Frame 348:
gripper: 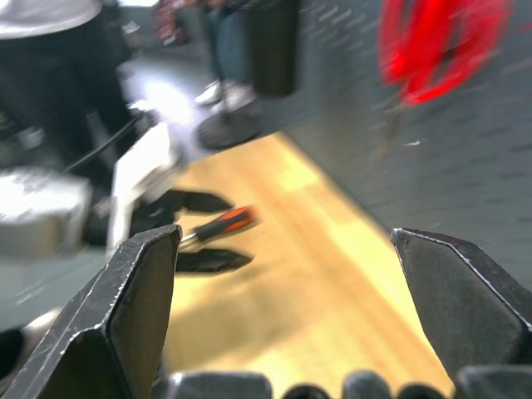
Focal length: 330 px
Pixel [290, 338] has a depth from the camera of 12.0 inches.
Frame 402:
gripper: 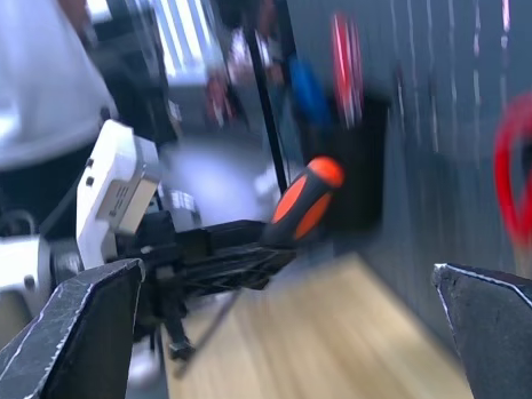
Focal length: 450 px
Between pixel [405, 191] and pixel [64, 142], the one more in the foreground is pixel [405, 191].
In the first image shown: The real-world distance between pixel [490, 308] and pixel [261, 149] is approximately 20.2 inches.
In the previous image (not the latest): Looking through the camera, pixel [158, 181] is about 10.1 inches away.
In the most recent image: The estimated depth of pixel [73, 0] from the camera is 41.3 inches.
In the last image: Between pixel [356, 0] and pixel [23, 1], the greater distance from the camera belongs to pixel [23, 1].
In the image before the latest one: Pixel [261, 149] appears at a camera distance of 22.2 inches.
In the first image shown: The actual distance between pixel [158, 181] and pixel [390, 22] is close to 9.8 inches.
